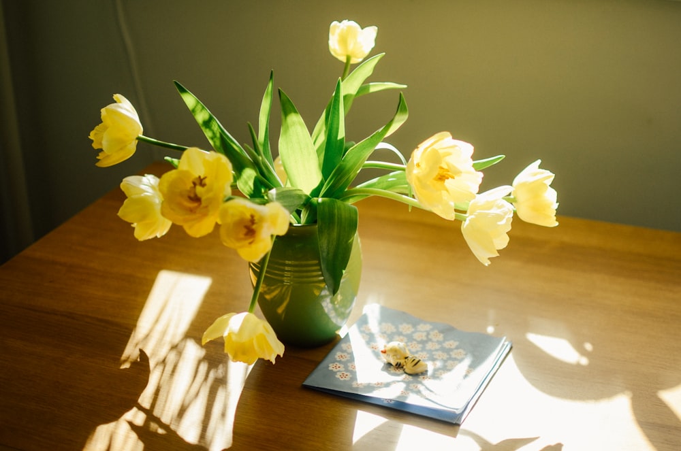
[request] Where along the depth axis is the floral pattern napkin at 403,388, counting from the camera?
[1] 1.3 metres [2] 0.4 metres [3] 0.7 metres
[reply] [1]
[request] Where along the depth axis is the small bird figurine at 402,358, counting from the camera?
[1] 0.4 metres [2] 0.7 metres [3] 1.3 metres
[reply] [3]
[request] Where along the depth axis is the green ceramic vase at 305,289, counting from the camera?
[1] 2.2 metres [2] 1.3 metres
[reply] [2]
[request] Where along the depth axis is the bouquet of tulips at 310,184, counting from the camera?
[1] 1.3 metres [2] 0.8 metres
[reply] [1]
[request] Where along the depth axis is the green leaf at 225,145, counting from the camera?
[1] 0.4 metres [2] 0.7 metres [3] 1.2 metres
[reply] [3]
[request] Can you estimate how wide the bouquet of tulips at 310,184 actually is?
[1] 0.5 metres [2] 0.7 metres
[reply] [1]
